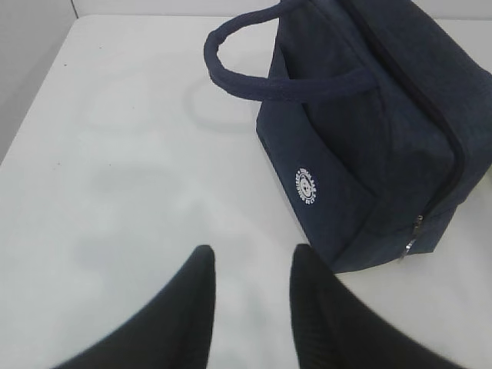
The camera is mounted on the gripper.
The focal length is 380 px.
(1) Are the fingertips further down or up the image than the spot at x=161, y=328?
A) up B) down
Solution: A
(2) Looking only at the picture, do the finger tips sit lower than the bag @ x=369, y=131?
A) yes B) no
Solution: A
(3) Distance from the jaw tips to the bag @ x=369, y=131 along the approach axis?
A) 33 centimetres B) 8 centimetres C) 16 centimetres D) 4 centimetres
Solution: C
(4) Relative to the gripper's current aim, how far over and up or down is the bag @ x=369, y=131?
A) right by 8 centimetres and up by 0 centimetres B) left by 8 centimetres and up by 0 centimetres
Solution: A
